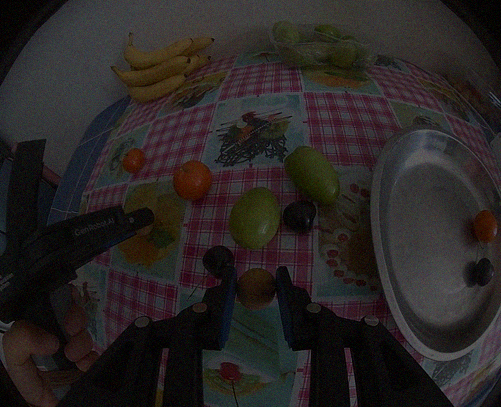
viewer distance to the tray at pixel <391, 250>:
133 millimeters
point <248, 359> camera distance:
132 millimeters
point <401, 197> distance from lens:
144 millimeters
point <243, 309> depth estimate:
149 millimeters
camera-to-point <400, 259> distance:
129 millimeters
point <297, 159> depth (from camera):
145 millimeters
